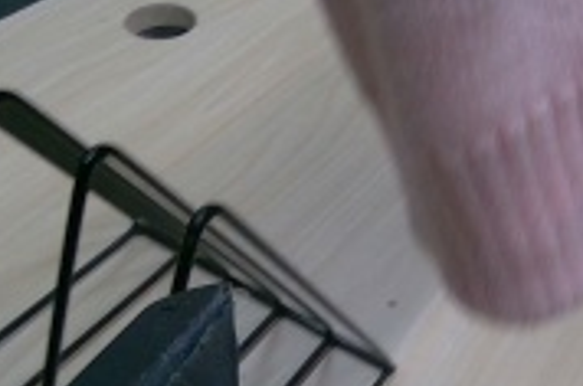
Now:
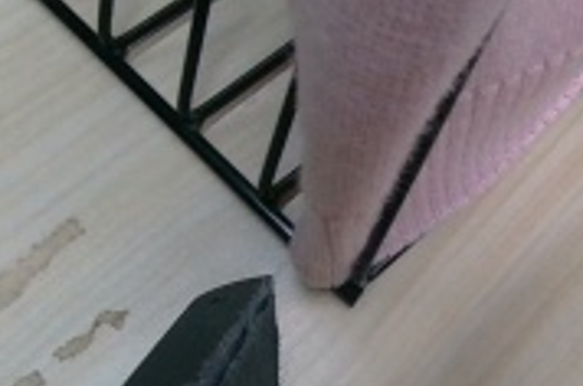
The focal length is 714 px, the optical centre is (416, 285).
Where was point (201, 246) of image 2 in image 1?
out of view
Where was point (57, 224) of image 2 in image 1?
out of view
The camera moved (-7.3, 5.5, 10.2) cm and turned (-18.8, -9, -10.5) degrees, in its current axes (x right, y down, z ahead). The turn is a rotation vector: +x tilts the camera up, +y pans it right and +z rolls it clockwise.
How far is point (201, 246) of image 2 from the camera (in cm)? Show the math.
In image 1: out of view, so can't triangulate
Depth by eye ≈ 17.8 cm
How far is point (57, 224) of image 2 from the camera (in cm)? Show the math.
In image 1: out of view, so can't triangulate
Depth by eye ≈ 17.8 cm
